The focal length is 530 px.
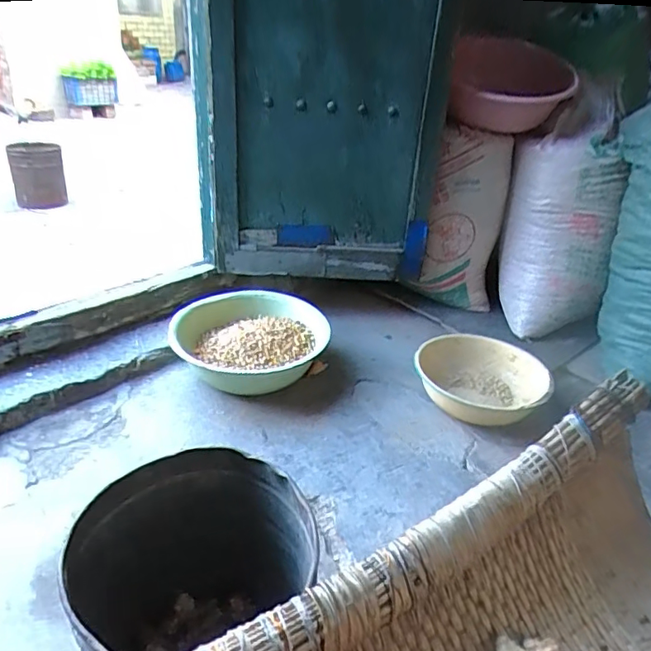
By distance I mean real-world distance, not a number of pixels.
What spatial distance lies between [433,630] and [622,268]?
1.108 metres

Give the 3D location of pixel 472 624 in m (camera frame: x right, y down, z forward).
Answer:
(0.104, 0.213, 0.379)

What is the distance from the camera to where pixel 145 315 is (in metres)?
1.262

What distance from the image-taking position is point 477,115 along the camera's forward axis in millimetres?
1258

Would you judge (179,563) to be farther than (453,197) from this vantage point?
No

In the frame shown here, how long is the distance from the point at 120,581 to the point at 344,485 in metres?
0.445

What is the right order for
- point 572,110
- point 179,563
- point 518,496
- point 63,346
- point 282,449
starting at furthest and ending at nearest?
point 572,110
point 63,346
point 282,449
point 179,563
point 518,496

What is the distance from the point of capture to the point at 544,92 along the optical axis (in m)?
1.287

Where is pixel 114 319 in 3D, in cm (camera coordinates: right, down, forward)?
(-48.6, -1.4, 122.6)

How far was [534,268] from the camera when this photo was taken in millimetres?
1351

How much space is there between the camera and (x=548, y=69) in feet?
4.183

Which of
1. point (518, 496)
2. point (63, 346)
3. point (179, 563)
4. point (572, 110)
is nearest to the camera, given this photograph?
point (518, 496)

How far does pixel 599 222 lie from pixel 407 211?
45.7 centimetres

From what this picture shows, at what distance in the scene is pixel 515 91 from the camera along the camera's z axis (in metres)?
1.273

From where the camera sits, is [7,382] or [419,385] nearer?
[7,382]

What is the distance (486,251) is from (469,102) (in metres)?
0.383

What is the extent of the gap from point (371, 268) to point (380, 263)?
27mm

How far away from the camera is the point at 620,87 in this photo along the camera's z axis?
1267 mm

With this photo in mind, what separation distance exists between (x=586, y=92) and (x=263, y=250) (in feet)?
2.878

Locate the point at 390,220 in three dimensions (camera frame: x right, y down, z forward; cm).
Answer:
(16.2, -26.0, 132.7)

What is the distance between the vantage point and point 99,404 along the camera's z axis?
1081 mm

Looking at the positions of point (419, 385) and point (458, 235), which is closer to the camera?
point (419, 385)

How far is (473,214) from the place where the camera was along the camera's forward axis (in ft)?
4.455
